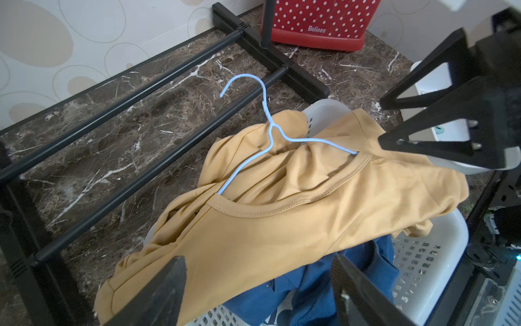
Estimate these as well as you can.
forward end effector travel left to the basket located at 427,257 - 10 cm
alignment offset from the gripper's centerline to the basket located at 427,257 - right: 22 cm, then down: 12 cm
